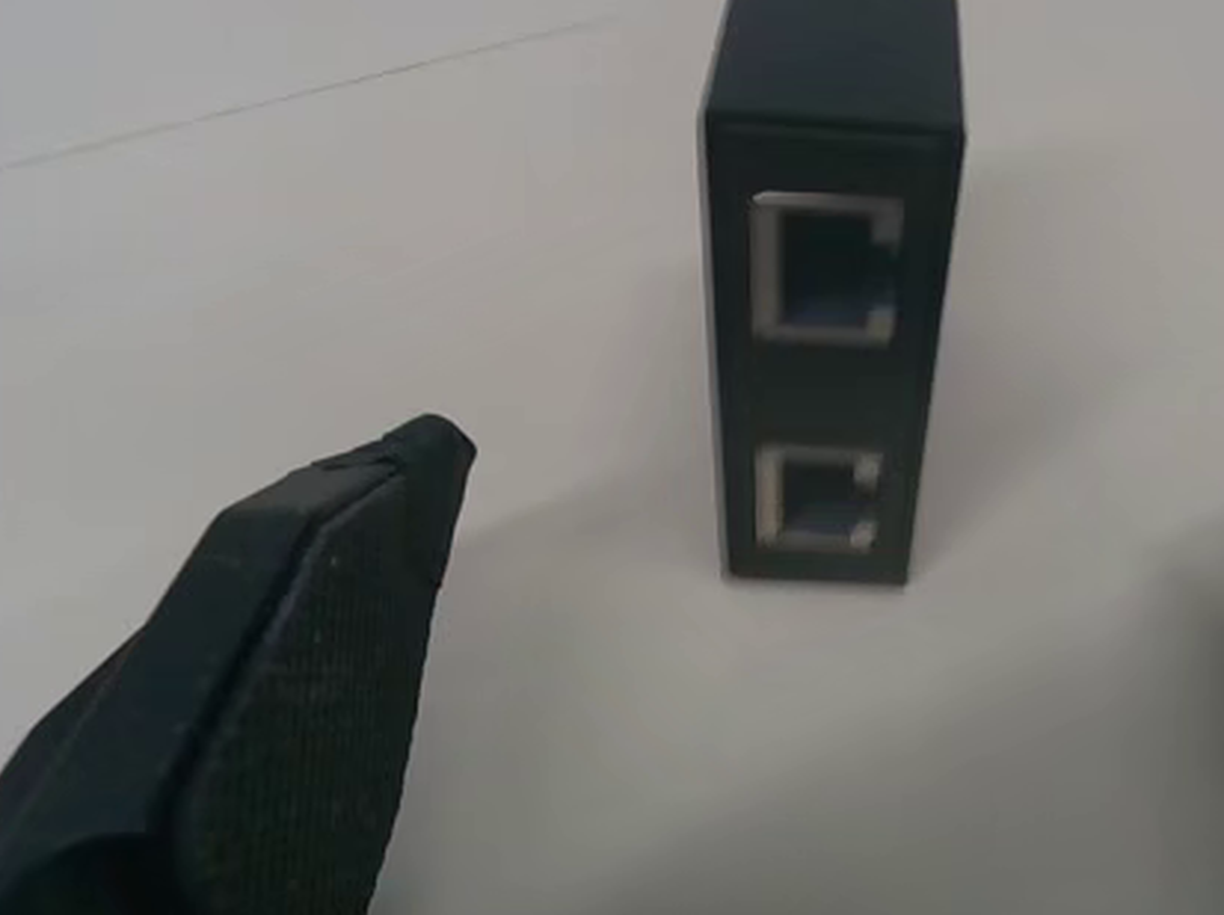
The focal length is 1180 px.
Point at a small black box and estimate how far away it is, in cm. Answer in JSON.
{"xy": [834, 37], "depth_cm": 9.2}
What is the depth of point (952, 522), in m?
0.12
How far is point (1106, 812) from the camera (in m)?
0.10
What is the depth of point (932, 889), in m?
0.10
